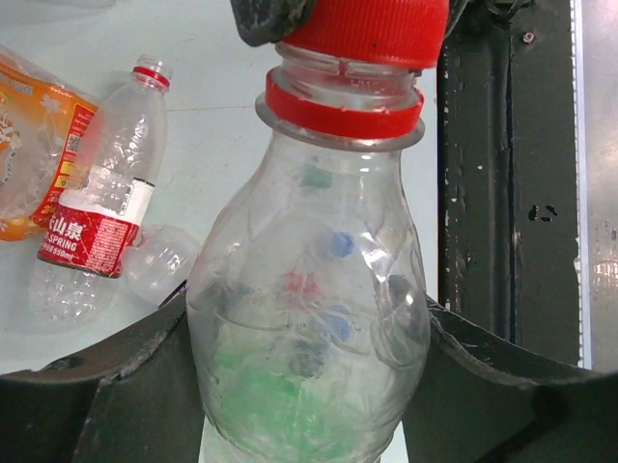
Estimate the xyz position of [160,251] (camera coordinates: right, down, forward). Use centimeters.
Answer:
(-11.5, 1.5, 32.4)

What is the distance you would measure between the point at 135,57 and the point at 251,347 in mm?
383

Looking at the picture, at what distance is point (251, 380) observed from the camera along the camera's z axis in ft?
0.31

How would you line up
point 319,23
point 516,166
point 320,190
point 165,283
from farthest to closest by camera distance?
point 516,166 → point 165,283 → point 320,190 → point 319,23

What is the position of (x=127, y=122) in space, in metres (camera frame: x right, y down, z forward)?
(-0.147, -0.089, 0.337)

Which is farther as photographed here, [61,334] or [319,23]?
[61,334]

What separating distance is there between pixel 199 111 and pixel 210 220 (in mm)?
102

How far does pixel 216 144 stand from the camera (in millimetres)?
382

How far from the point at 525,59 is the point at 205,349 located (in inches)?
15.89

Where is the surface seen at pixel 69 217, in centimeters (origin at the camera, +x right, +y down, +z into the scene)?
(-18.4, -1.1, 32.0)

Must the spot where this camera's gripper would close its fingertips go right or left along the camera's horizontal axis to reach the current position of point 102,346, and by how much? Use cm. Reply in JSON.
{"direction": "left", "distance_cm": 4.2}

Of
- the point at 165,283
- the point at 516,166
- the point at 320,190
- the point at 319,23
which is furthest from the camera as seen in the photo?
the point at 516,166

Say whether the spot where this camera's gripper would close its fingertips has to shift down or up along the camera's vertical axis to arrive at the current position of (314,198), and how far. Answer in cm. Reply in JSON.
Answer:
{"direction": "up", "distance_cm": 2.5}

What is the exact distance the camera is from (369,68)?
0.07m

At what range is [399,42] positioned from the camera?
2.41 inches

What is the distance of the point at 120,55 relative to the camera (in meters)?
0.39

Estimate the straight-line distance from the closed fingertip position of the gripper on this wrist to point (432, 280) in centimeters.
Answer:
24.8

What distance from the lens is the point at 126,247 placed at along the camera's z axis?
1.114 ft

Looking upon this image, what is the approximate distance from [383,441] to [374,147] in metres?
0.07

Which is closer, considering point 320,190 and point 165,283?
point 320,190

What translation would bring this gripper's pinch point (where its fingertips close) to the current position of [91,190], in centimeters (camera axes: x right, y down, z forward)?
(-17.0, -5.0, 17.6)

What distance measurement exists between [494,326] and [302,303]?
1.085 feet

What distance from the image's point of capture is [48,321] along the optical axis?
0.37m

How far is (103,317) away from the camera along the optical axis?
0.37 metres

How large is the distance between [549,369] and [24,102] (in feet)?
1.24

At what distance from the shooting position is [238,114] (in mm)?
383

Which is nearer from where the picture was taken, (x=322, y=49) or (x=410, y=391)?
(x=322, y=49)
